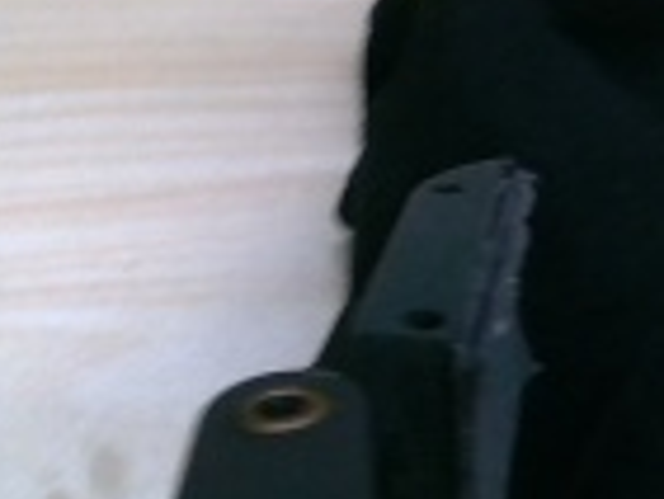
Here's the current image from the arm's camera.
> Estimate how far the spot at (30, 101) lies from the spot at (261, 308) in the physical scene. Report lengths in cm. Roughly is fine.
7 cm.
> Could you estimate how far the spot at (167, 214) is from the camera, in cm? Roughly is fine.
21 cm.
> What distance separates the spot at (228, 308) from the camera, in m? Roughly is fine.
0.20 m.
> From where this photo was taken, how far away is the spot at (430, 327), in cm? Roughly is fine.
8 cm.
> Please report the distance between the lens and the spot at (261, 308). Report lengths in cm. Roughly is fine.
20 cm.
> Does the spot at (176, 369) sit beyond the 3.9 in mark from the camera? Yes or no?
Yes.
